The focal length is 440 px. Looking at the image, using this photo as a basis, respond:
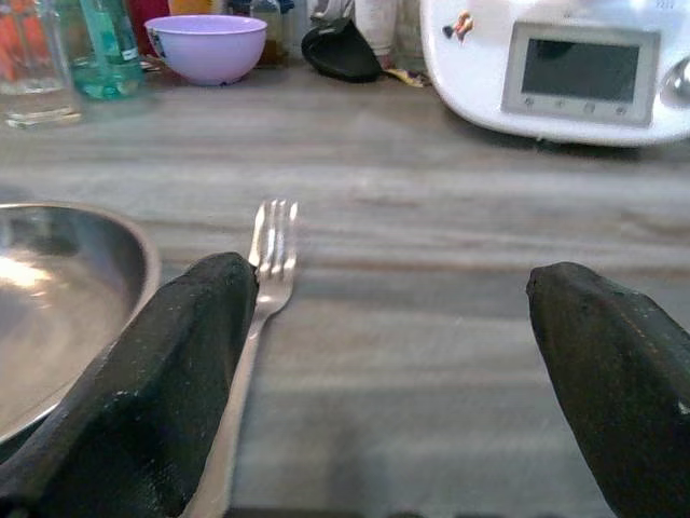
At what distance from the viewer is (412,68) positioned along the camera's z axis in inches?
22.91

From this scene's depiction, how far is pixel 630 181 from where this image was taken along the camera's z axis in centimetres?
33.9

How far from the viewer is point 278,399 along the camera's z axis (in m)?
0.164

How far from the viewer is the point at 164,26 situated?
0.519 meters

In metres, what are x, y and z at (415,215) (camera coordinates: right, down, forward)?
(0.047, -0.024, 0.281)

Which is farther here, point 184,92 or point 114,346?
point 184,92

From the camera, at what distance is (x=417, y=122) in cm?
43.5

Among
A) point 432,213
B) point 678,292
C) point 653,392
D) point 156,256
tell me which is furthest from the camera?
point 432,213

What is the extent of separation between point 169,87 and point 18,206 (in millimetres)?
342

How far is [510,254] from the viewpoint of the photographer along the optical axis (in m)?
0.249

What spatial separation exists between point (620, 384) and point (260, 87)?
0.518 meters

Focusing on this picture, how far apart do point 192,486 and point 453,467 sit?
10.2 cm

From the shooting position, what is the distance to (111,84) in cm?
44.7

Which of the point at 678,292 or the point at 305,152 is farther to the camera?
the point at 305,152

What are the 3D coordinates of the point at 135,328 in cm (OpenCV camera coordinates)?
(-3.2, 1.2, 6.7)

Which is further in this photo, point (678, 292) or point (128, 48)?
point (128, 48)

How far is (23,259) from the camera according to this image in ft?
0.667

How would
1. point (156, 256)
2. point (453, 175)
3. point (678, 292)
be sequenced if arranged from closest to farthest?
1. point (156, 256)
2. point (678, 292)
3. point (453, 175)

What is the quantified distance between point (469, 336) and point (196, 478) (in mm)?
146

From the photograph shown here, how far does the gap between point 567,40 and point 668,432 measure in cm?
39.9

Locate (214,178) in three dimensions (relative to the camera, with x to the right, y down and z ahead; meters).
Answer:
(-0.093, -0.053, 0.313)

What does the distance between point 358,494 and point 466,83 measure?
0.346m

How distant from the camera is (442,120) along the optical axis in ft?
1.456
